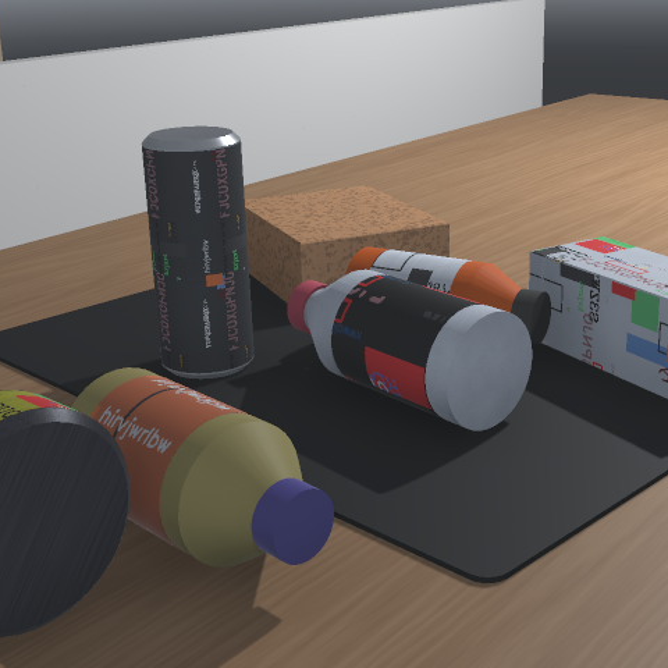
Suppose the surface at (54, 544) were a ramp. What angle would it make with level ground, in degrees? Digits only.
90
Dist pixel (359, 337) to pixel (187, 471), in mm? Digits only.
176
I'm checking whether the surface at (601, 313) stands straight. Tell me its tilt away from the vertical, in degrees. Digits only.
0
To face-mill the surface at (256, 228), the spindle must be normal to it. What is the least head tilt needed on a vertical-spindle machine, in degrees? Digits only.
90
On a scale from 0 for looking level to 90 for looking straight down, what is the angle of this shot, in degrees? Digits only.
20
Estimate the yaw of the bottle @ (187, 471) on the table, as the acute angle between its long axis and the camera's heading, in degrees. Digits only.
42
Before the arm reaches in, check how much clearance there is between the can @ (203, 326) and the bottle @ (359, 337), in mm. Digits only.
20
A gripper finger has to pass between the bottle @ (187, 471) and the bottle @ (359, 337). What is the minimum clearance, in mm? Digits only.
101
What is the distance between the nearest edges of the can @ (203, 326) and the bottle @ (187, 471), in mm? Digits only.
107
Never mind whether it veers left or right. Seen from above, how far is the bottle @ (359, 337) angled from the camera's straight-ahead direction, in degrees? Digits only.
39
